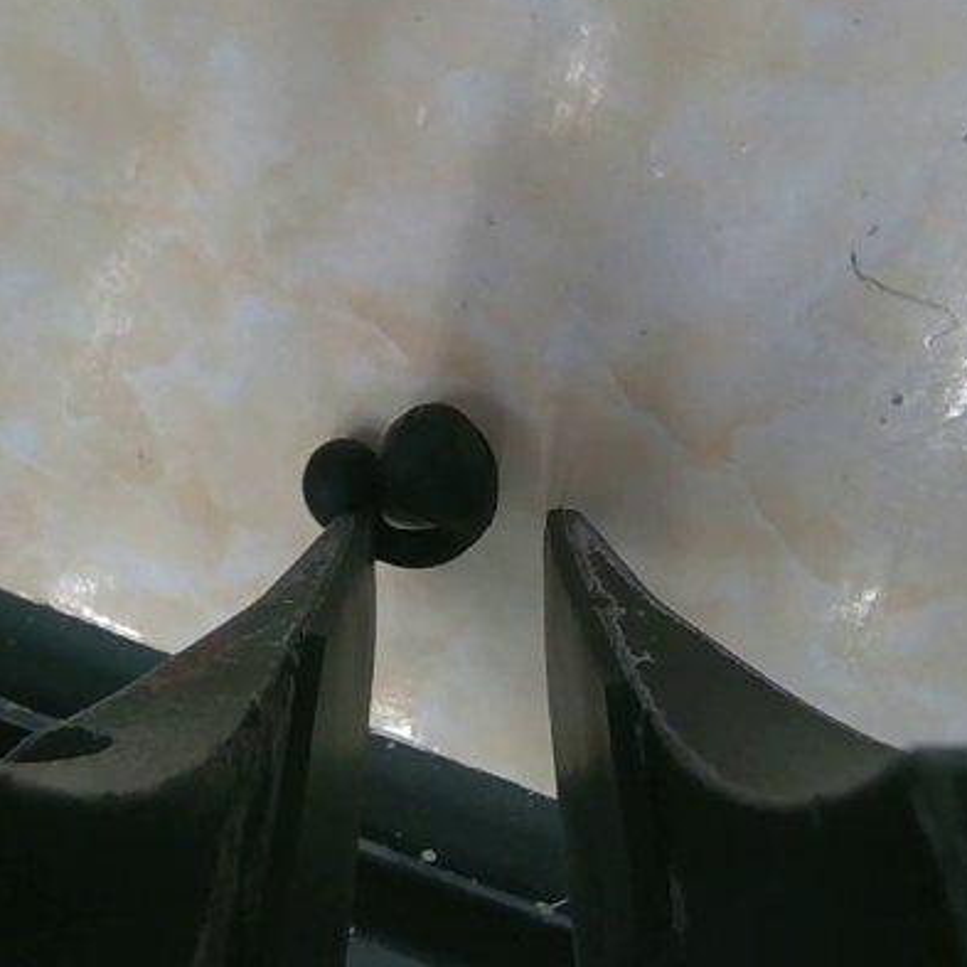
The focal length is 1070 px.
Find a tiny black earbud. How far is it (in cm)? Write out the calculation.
Pixel: (412, 481)
Edges: (384, 440), (435, 566)
Size in pixels = sqrt((435 - 384)^2 + (566 - 440)^2) = 136 px
Physical size ≈ 2.0 cm
Distance from the camera = focal length * physical size / size in pixels = 1070 * 2.0 / 136 = 15.7 cm
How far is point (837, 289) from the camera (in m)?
0.135
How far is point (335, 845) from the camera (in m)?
0.102
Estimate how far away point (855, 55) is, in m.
0.127
